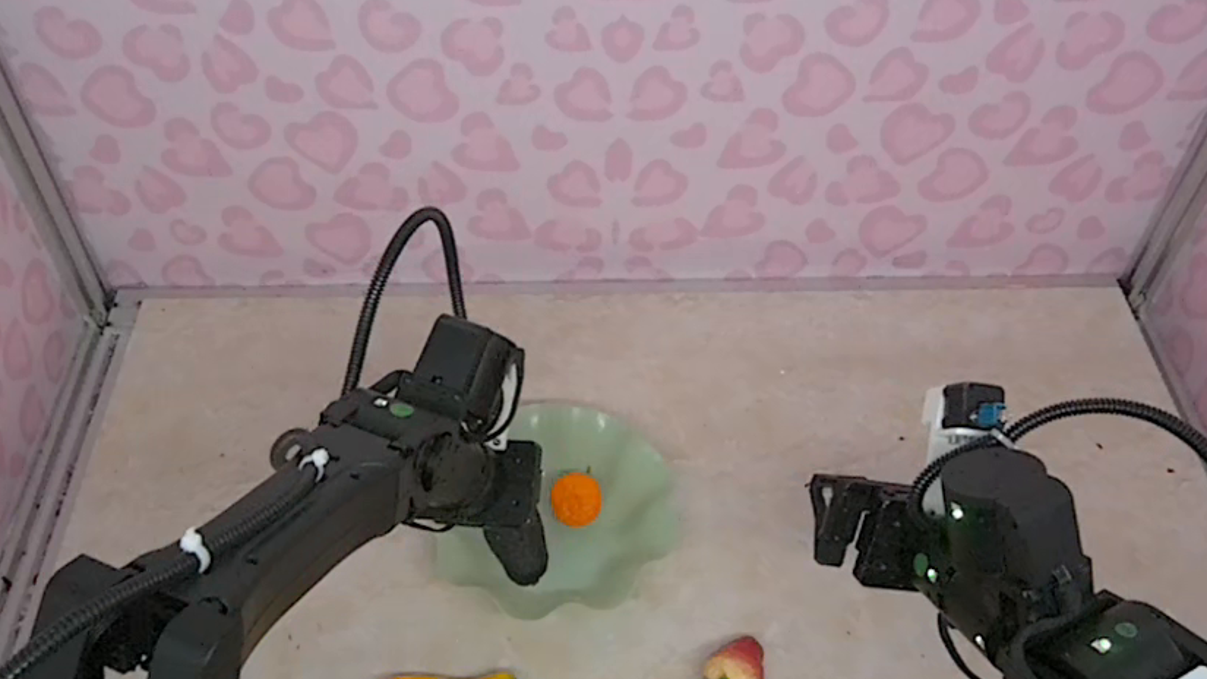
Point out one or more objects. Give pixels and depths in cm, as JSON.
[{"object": "red fake strawberry", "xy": [733, 673], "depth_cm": 88.8}]
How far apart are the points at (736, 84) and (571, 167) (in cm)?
19.0
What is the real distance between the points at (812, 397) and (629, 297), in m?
0.233
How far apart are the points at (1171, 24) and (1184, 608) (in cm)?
54.0
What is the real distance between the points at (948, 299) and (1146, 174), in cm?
23.5
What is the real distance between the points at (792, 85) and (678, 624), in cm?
53.2
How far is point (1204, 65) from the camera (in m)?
1.058
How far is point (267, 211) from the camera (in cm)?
118.8
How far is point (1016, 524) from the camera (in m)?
0.593
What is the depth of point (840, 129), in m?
1.119
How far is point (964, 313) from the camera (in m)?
1.220
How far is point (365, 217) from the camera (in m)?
1.201
